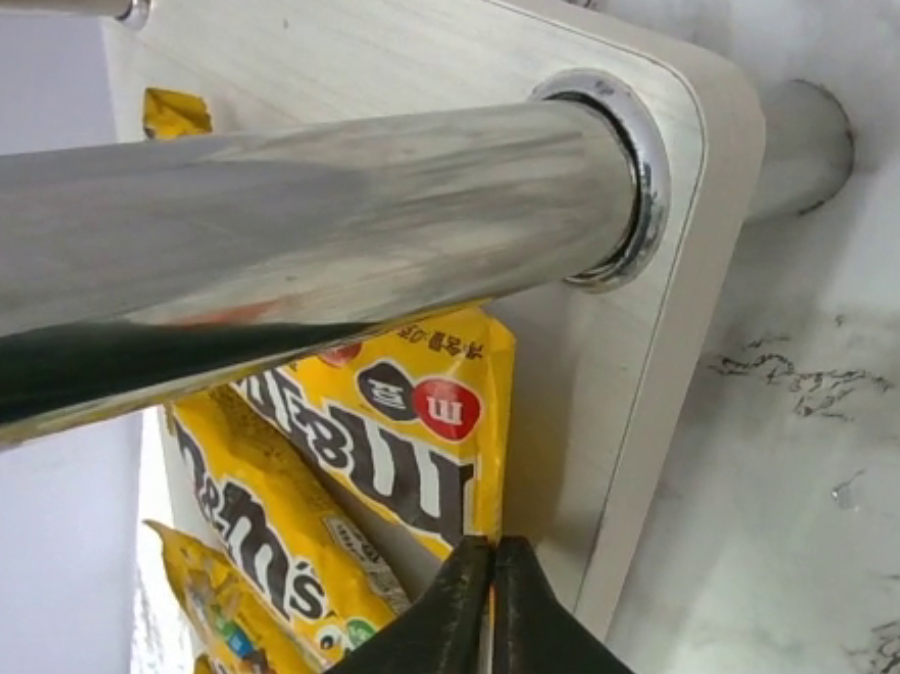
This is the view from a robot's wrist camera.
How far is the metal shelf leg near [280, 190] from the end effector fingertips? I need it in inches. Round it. 3 inches
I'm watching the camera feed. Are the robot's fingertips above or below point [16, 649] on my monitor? above
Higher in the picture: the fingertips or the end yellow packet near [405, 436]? the end yellow packet near [405, 436]
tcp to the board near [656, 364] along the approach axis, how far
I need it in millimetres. 9 millimetres
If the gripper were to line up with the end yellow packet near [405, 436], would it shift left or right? left
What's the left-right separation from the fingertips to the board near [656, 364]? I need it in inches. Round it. 1 inch to the right
